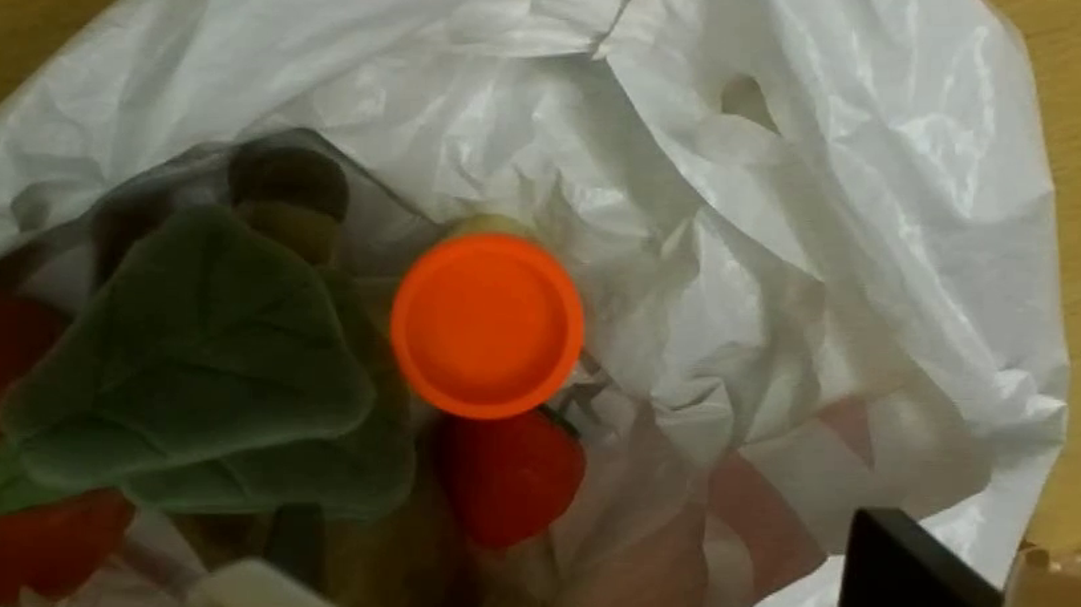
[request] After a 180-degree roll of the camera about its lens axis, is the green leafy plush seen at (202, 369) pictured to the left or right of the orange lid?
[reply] right
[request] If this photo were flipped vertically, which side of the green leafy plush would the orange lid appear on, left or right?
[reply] right
